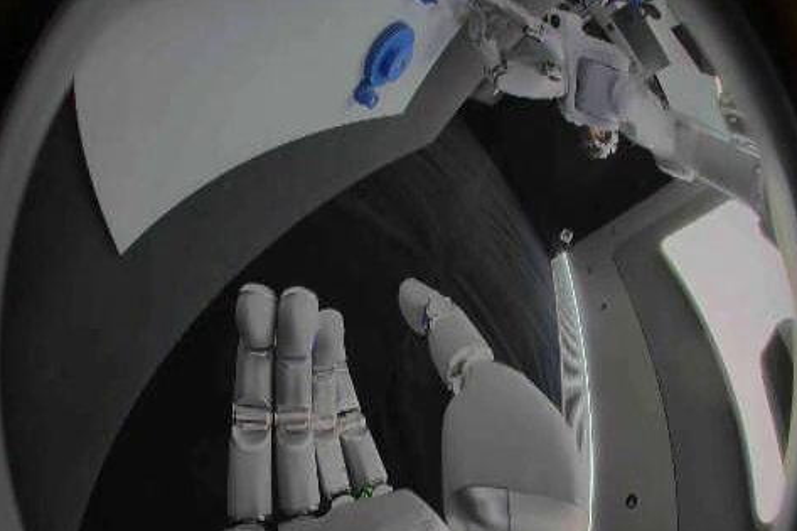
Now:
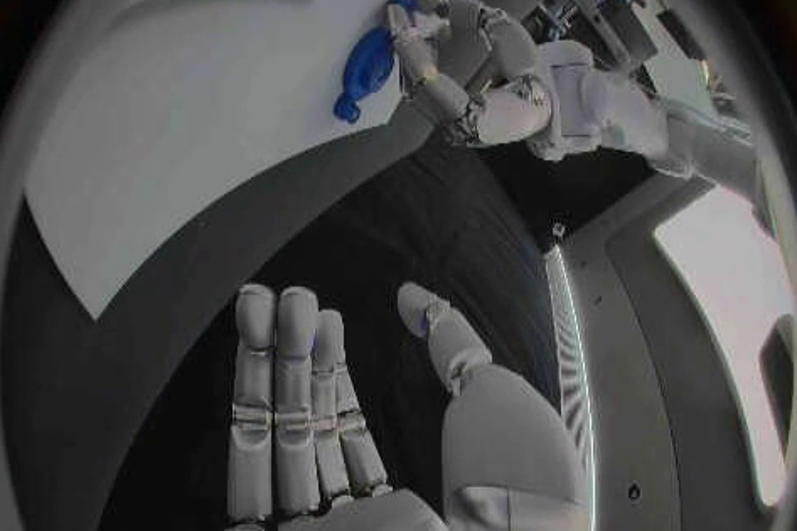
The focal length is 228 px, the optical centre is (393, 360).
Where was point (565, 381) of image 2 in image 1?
[567, 383]
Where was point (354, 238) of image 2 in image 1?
[362, 228]
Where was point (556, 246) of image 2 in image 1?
[563, 252]
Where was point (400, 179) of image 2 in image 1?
[409, 173]
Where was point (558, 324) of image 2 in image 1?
[562, 326]
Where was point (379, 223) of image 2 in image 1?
[388, 215]
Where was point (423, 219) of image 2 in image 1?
[431, 214]
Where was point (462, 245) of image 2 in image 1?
[469, 242]
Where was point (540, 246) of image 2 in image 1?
[546, 250]
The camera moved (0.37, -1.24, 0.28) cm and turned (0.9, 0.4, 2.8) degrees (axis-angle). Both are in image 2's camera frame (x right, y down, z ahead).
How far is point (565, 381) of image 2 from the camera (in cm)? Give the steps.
In image 1: (567, 383)
Lens distortion: too large to triangulate
Depth by eye: about 182.2 cm
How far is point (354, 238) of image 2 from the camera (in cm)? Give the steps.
In image 1: (362, 228)
Lens distortion: too large to triangulate
Depth by eye: about 77.3 cm
